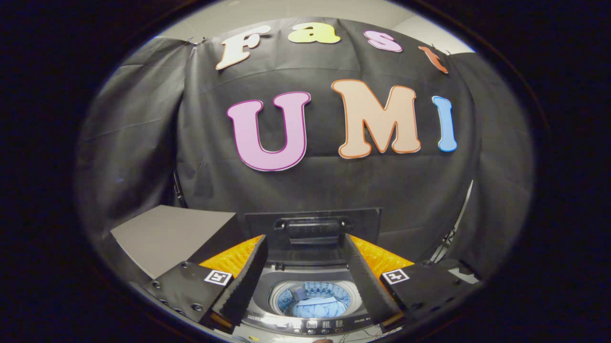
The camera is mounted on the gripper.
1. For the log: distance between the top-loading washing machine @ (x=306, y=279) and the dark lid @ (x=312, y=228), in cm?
20.5 centimeters or so.
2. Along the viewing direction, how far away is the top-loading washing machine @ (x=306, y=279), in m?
About 0.369 meters from the camera.
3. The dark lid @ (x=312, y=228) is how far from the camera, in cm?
Depth: 35.8 centimeters.
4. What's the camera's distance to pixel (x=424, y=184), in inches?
It's about 20.0 inches away.
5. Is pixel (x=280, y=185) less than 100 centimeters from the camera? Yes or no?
Yes.
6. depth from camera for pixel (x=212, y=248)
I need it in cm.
Approximately 25.0 centimeters.
